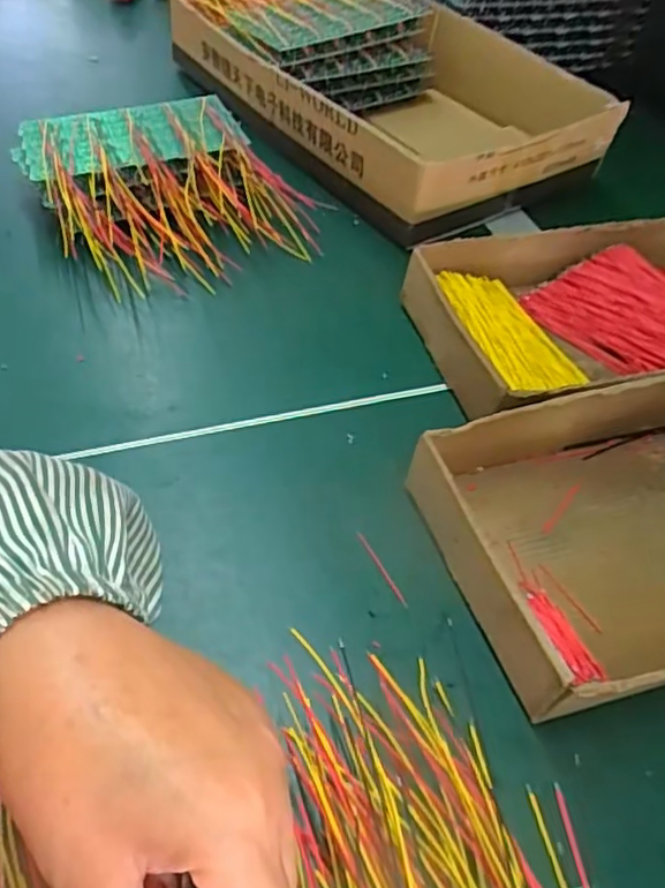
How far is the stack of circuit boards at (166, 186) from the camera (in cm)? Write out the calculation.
Opposite edges: (59, 233), (309, 198)
Real size ≈ 20.3 cm
Size in pixels = √((309 − 59)² + (233 − 198)²) = 252 px
Focal length ≈ 720 px
Depth = focal length × real size ÷ size in pixels = 720 × 20.3 ÷ 252 = 58.0 cm
